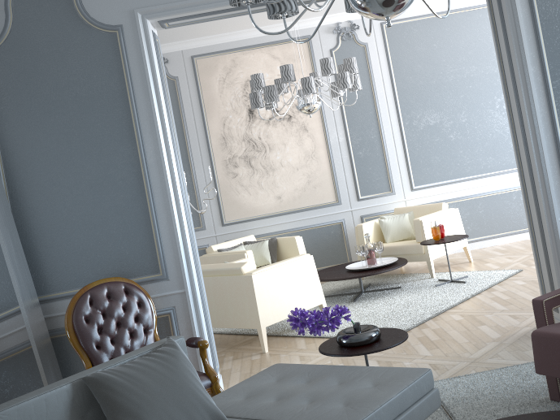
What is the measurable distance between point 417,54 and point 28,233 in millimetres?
4956

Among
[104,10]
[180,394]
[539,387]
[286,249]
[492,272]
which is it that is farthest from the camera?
[286,249]

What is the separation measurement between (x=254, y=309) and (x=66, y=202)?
5.37ft

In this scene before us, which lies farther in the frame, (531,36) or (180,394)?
(531,36)

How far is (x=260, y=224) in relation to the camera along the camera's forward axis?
7.69m

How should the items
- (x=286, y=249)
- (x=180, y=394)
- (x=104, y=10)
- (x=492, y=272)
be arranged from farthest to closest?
(x=286, y=249), (x=492, y=272), (x=104, y=10), (x=180, y=394)

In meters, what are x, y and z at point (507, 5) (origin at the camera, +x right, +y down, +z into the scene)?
(1.30, -1.17, 4.02)

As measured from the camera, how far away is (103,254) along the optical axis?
4036 mm

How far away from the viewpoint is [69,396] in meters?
2.38

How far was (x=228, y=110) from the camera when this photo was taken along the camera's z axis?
7.62 m

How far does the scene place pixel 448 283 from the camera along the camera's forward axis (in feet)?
20.2

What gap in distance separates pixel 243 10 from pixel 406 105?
383 centimetres

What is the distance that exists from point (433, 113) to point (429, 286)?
2.26 meters

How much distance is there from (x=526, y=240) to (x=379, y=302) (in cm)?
257

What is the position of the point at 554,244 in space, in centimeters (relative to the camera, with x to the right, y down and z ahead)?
(156, 19, 410)

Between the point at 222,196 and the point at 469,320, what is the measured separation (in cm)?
348

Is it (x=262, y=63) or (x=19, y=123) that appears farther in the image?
(x=262, y=63)

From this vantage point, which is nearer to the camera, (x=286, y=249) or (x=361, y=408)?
(x=361, y=408)

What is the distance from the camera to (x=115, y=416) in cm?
236

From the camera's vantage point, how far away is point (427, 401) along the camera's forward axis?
275 centimetres

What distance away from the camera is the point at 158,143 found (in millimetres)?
4008

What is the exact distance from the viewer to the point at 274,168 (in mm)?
7667

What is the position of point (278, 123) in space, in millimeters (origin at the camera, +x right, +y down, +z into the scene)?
(-17, -928, 7643)
